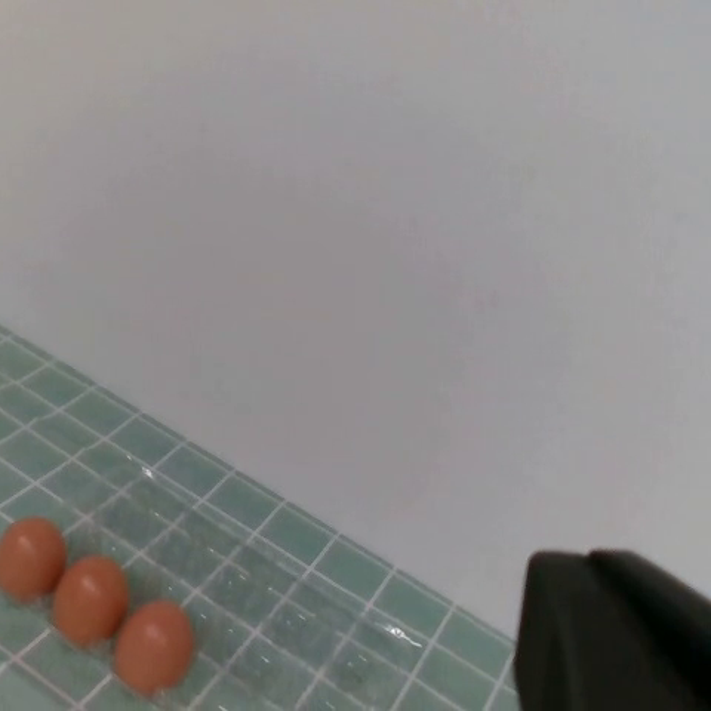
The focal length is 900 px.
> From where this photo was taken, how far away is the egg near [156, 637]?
0.50 m
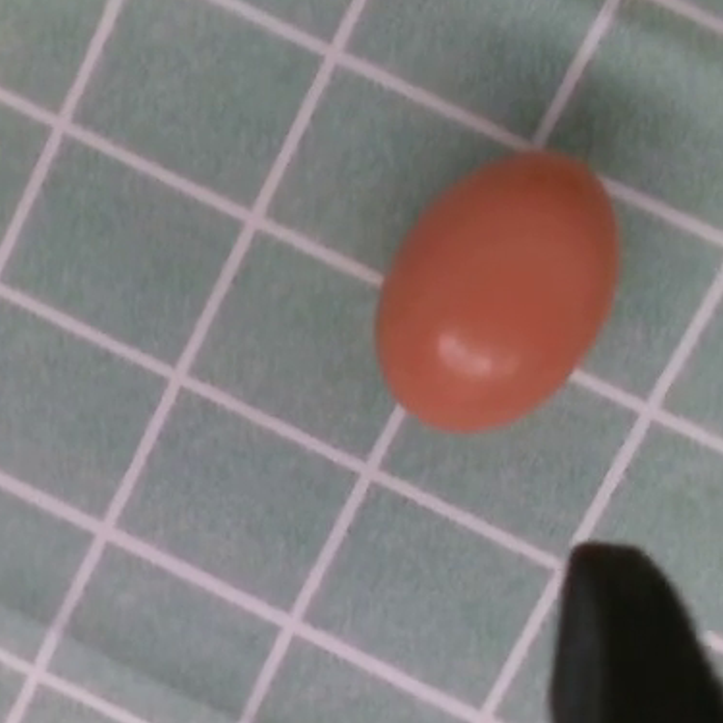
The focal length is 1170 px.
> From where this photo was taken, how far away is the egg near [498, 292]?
0.22 m
